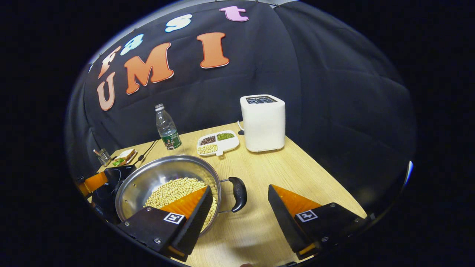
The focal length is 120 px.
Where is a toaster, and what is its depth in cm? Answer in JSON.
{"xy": [262, 108], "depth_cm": 30.2}
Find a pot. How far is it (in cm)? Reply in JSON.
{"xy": [173, 167], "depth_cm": 28.2}
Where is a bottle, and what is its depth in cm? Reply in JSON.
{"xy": [165, 124], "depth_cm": 33.2}
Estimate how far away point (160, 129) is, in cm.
32.9
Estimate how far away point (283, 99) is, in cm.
71.4
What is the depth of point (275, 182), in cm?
24.8
